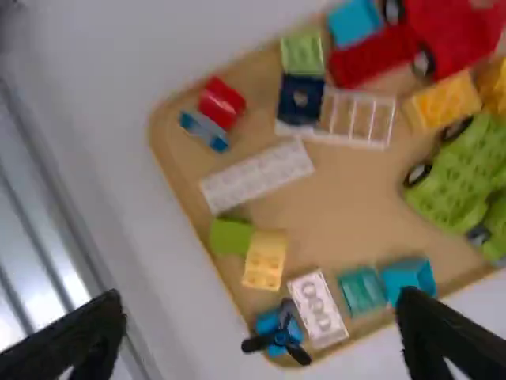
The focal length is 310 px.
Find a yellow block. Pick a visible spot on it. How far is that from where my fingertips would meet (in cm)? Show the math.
Where the fingertips would meet: pixel (261, 305), depth ~ 9.5 cm
Yellow block: pixel (266, 256), depth ~ 27.0 cm
Ahead = object depth - fingertip depth = 27.0 - 9.5 = 17.5 cm
Right of the fingertips ~ 0.5 cm
Down from the fingertips ~ 2.1 cm
Straight-line distance = sqrt(ahead**2 + right**2 + down**2) = sqrt(17.5**2 + 0.5**2 + 2.1**2) = 17.6 cm
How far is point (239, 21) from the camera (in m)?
0.287
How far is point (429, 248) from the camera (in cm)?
28.1
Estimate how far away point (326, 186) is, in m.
0.284
